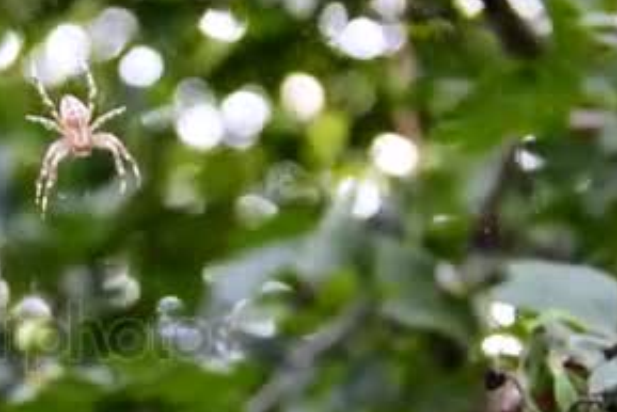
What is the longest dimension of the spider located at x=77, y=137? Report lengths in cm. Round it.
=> 3 centimeters
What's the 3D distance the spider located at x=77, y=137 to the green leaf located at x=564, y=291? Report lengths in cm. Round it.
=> 11 centimeters
